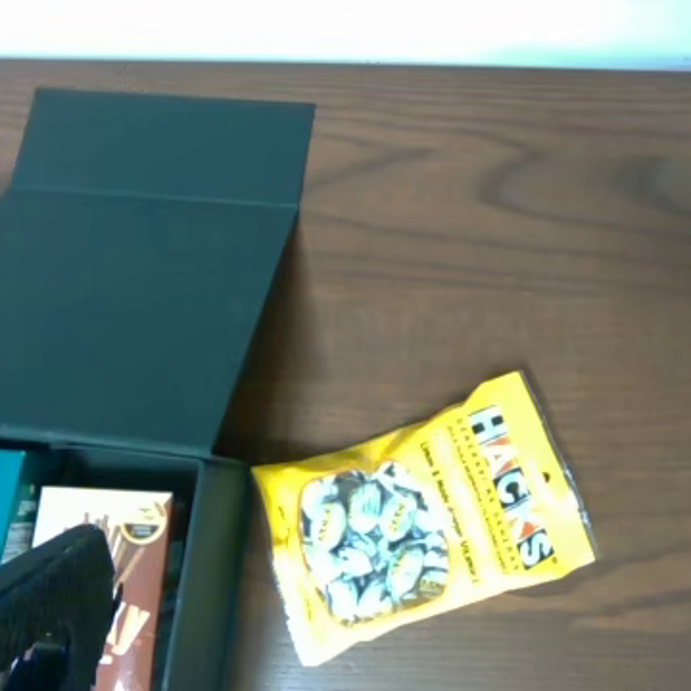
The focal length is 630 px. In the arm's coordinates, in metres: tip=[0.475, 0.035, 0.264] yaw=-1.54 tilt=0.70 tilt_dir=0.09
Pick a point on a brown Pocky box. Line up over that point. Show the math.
Brown Pocky box: pixel (131, 515)
Spot straight below the gripper: (430, 531)
Offset right in the image ≈ -0.163 m
Offset up in the image ≈ 0.007 m
Image right, in the arm's axes = (cos(yaw), sin(yaw)) = (cos(-1.54), sin(-1.54)) = (0.031, -1.000)
Image up, in the arm's axes = (-sin(yaw), cos(yaw)) = (1.000, 0.031)
Move = offset right · image right + offset up · image up = -0.163 · (0.031, -1.000) + 0.007 · (1.000, 0.031) = (0.002, 0.163) m
Goal = tip + move = (0.475, 0.035) + (0.002, 0.163) = (0.477, 0.198) m
Distance to move = √(0.002² + 0.163²) = 0.163 m
Lined up to begin with (within 0.02 m)? 0.163 ≥ 0.02, so no
